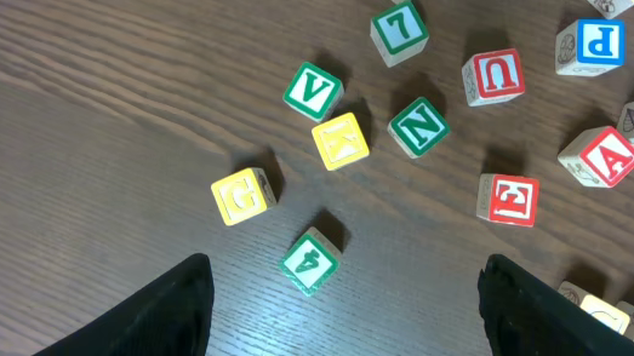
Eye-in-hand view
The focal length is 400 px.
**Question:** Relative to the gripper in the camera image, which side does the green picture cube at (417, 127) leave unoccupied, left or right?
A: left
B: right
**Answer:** A

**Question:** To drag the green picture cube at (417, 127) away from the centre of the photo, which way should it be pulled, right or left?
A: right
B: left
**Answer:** A

